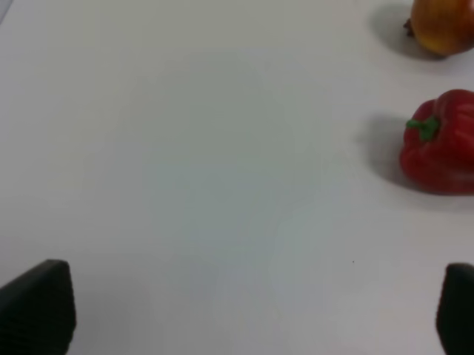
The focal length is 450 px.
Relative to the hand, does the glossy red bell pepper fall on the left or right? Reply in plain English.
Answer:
Confirmed: right.
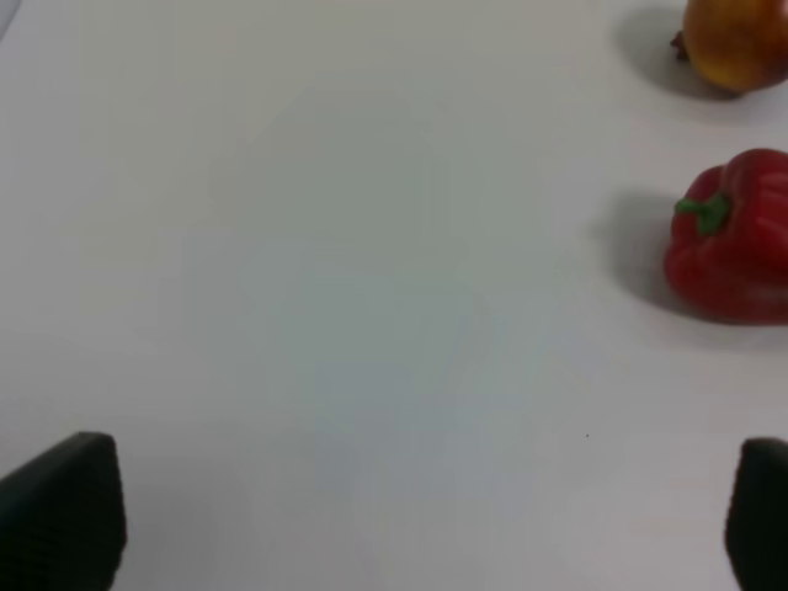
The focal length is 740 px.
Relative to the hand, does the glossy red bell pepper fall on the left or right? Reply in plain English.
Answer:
Confirmed: right.
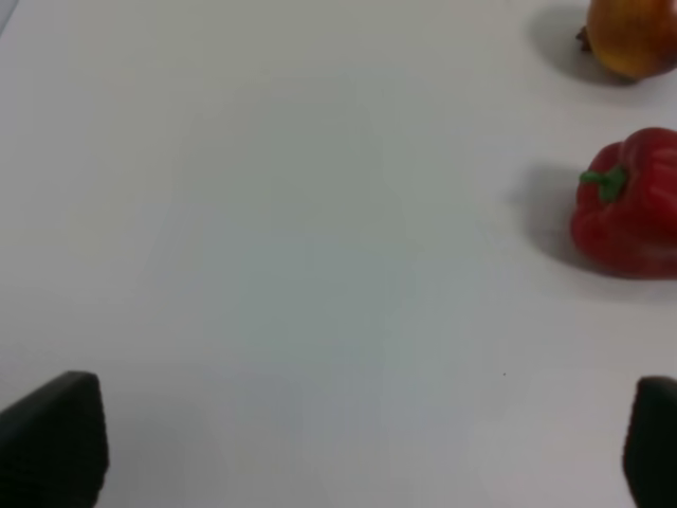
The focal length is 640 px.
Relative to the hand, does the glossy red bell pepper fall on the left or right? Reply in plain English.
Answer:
Confirmed: right.
